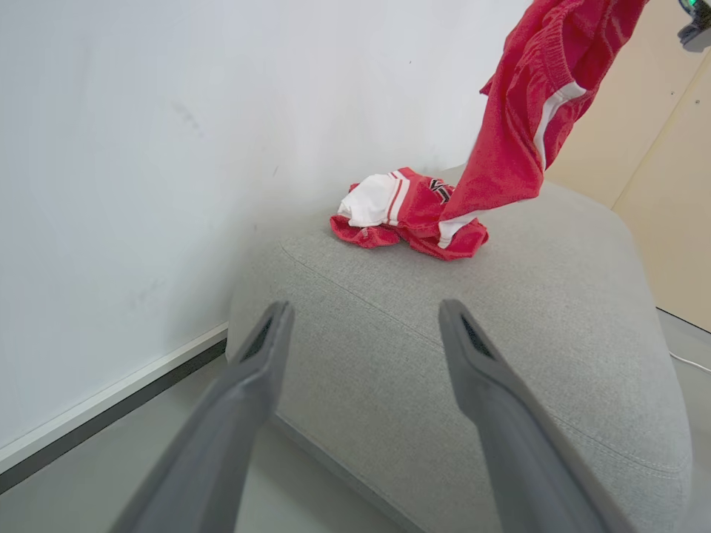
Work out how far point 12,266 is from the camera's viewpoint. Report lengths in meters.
About 0.330 m.
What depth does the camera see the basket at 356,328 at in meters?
I can't see the basket here.
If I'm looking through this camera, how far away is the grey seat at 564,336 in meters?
About 0.384 m from the camera.
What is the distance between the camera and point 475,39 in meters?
Roughly 1.023 m from the viewpoint.
